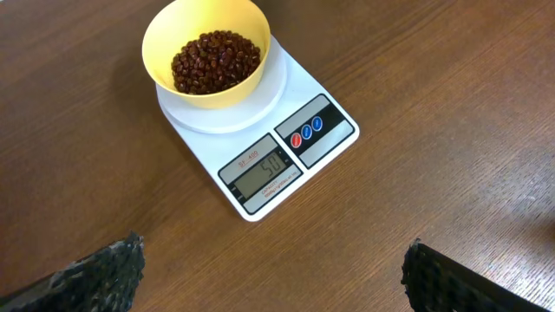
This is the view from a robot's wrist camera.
The scale at pixel (x=263, y=143) lies roughly 20.2 cm from the fingertips.
To reach the bowl at pixel (x=192, y=17), the hand has to go left.
The forward offset of the bowl at pixel (x=192, y=17) from the gripper's fingertips along the tool axis is 25.3 cm.
To face the bowl at pixel (x=192, y=17) head-on, the arm should shift in its camera frame up.
